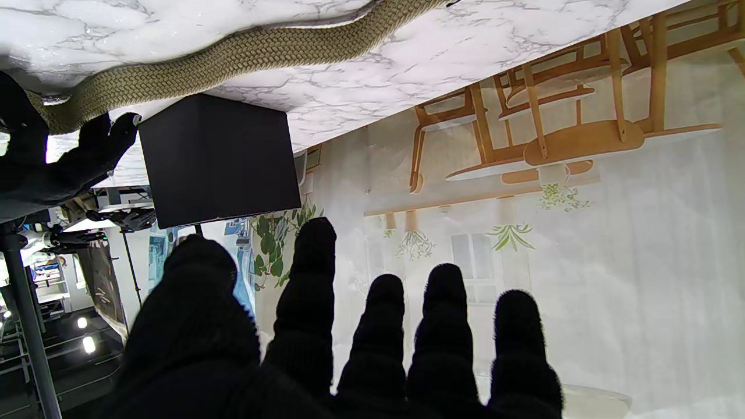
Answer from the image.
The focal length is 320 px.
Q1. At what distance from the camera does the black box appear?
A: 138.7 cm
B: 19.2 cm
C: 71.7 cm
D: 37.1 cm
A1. D: 37.1 cm

